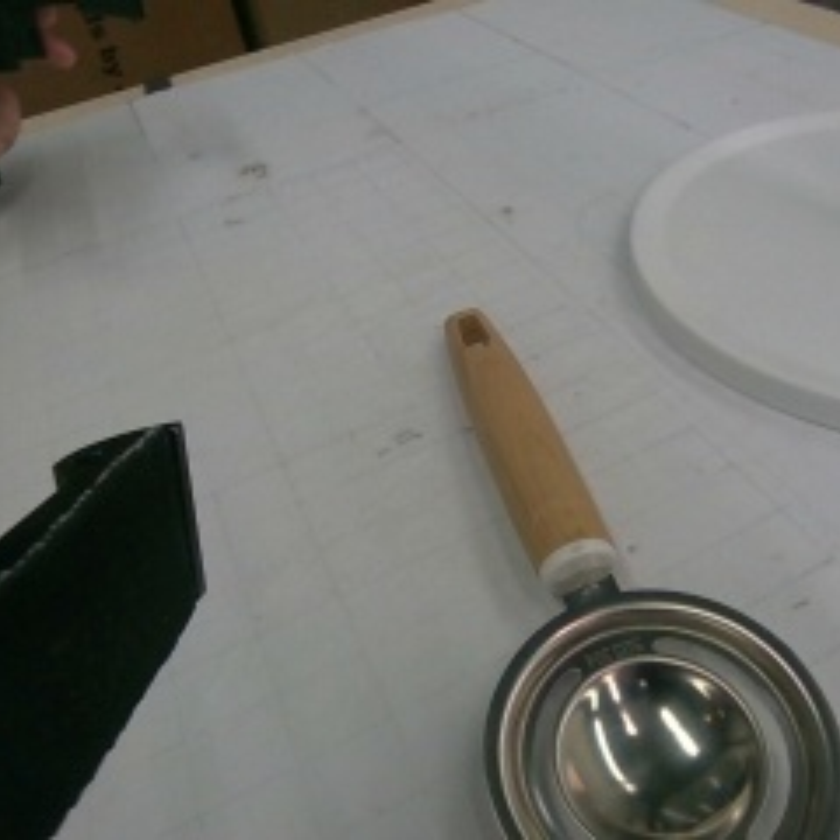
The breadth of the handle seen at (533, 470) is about 21 mm.
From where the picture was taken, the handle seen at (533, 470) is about 209 mm away.
